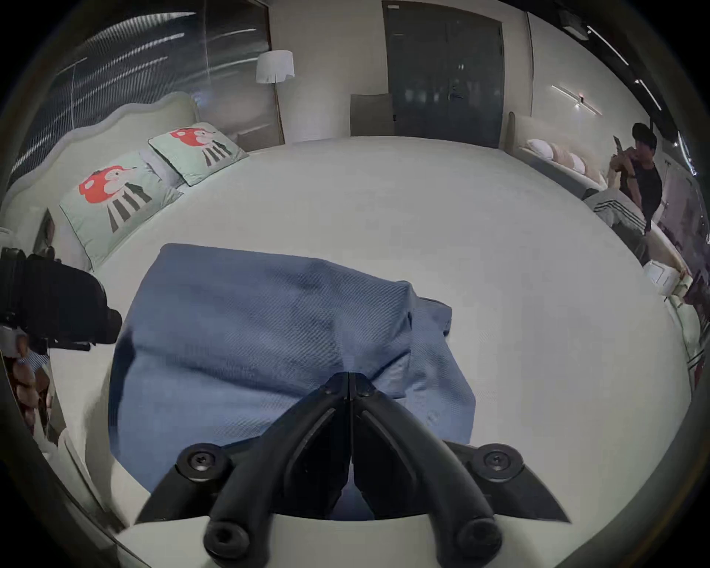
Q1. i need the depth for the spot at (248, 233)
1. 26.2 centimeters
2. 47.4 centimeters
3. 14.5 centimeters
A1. 1.

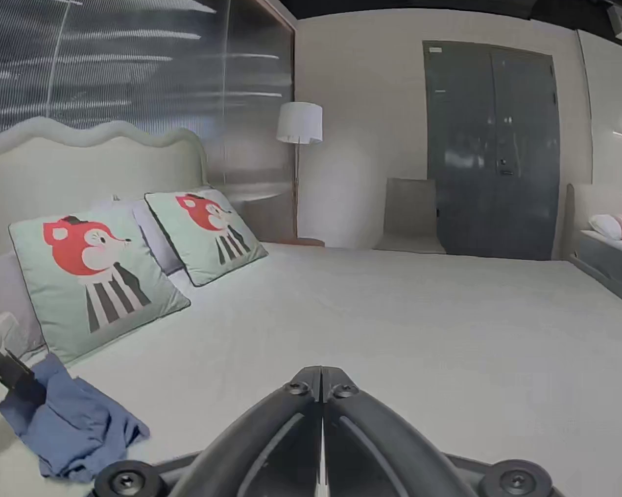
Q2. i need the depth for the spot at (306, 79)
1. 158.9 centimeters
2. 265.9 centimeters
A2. 2.

